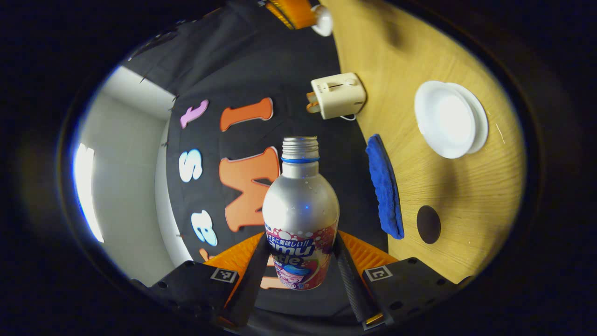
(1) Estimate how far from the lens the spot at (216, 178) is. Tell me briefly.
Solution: From where the picture was taken, the spot at (216, 178) is about 0.67 metres away.
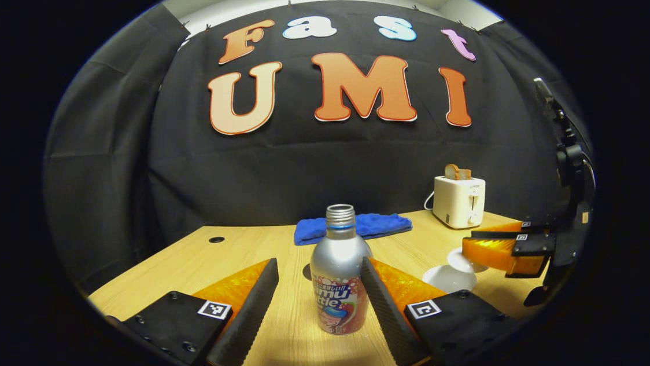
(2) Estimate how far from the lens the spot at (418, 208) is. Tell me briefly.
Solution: From where the picture was taken, the spot at (418, 208) is about 0.68 metres away.
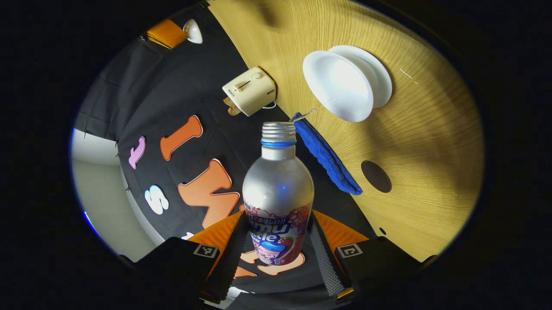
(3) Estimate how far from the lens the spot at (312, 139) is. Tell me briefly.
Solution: From where the picture was taken, the spot at (312, 139) is about 0.42 metres away.
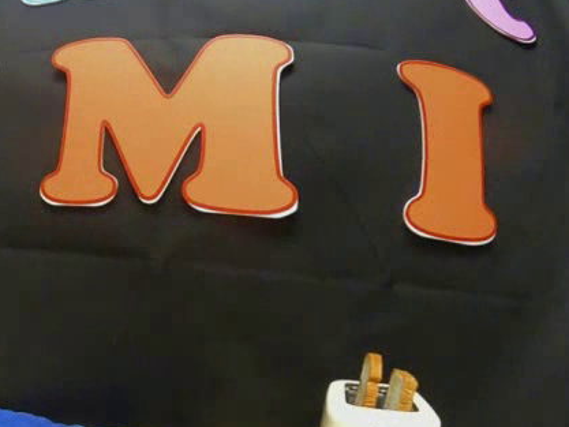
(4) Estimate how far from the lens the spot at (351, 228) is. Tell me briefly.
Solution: From where the picture was taken, the spot at (351, 228) is about 0.56 metres away.
